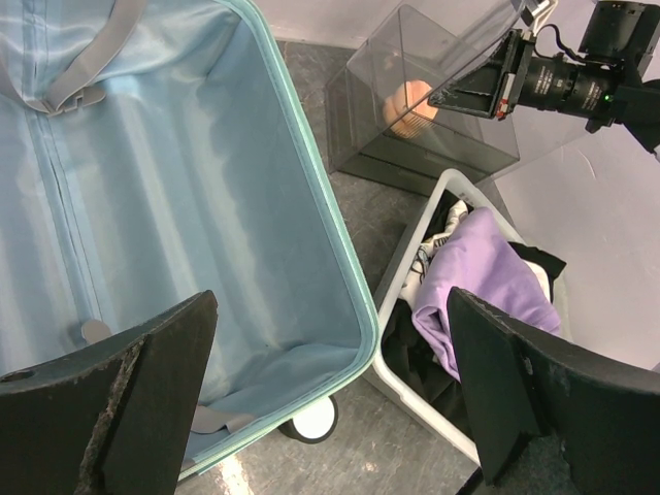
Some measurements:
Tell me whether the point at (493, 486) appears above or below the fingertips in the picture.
Below.

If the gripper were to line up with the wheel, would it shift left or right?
left

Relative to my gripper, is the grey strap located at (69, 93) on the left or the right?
left

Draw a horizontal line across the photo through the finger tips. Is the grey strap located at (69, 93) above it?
Yes.

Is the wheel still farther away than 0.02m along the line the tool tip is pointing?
Yes.

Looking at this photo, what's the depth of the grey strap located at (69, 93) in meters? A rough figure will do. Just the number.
0.38

